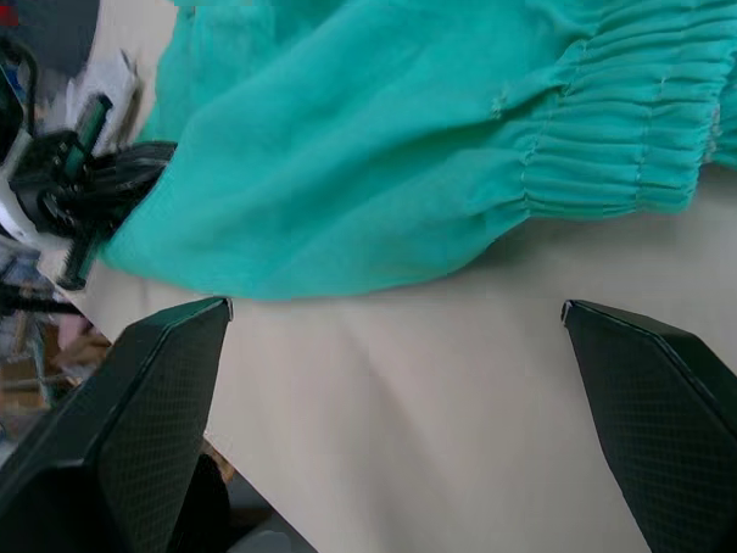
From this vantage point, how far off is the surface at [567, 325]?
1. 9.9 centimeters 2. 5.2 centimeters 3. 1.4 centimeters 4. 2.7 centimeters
1
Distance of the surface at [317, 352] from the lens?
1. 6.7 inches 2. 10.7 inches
1
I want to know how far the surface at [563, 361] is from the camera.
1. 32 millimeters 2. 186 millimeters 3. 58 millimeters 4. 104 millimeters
4
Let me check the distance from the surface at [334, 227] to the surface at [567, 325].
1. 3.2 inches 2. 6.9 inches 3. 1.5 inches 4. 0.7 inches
1
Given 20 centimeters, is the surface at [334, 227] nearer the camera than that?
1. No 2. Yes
2
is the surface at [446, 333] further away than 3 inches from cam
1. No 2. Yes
2
